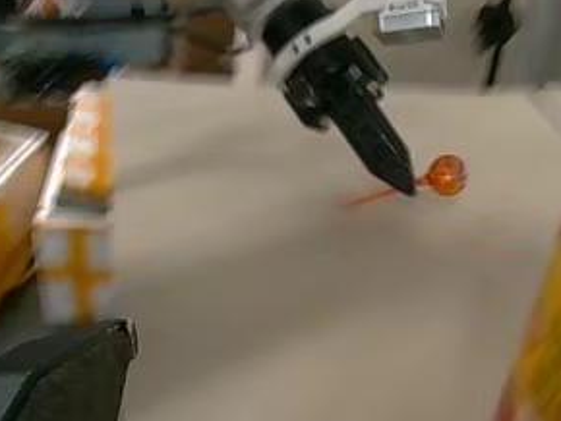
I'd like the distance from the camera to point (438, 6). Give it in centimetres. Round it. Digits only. 46
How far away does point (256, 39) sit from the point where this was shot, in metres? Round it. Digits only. 0.49
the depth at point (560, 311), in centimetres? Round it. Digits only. 19
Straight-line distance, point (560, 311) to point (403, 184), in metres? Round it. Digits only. 0.31
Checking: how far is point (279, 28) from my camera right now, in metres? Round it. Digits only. 0.48
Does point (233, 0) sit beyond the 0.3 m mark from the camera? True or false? True.
